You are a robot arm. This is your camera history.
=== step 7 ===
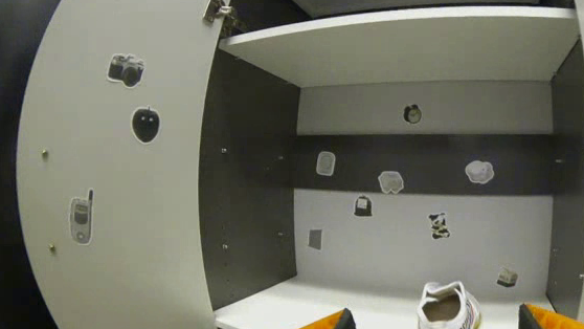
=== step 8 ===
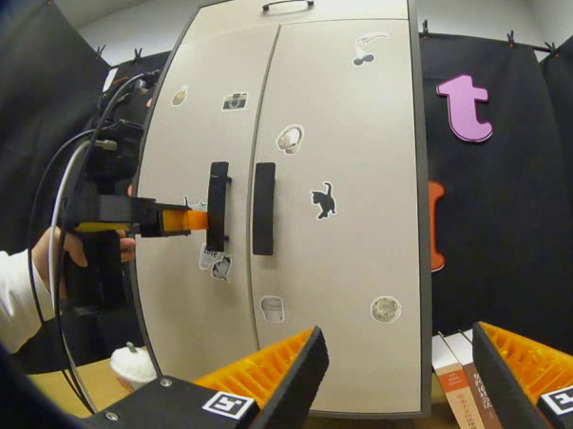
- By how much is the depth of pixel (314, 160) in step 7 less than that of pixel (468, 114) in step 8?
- 0.148 meters
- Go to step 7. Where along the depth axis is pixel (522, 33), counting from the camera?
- Approximately 0.309 meters
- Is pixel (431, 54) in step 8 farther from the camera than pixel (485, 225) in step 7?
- Yes
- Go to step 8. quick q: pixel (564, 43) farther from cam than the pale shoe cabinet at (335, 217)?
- Yes
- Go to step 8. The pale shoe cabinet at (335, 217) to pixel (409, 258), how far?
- Approximately 0.130 meters
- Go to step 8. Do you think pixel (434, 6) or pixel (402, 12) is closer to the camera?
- Pixel (402, 12)
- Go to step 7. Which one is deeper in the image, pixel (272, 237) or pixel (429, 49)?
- Pixel (272, 237)
